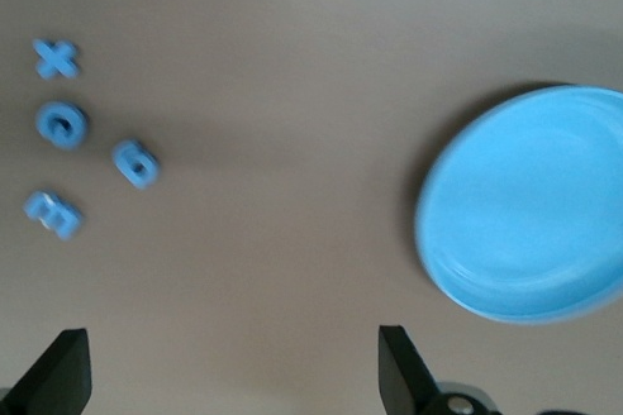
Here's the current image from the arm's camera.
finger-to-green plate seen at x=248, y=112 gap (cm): green plate not found
measured fingertip distance to the blue plate seen at x=618, y=281 (cm): 37
